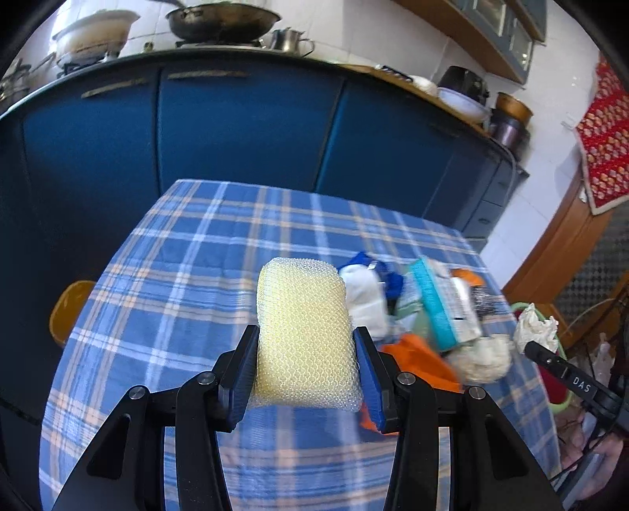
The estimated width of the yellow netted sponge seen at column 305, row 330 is 4cm.
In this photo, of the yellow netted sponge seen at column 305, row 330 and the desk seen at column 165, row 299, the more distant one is the desk.
